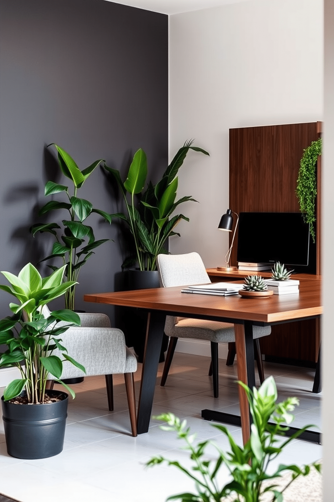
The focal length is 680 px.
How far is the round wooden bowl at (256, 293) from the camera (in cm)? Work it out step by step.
Edges: (239, 294), (273, 294)
Physical size ≈ 18.5 cm
Apparent size = 273 − 239 = 34 px
Distance = focal length × physical size ÷ apparent size = 680 × 18.5 ÷ 34 = 370.0 cm
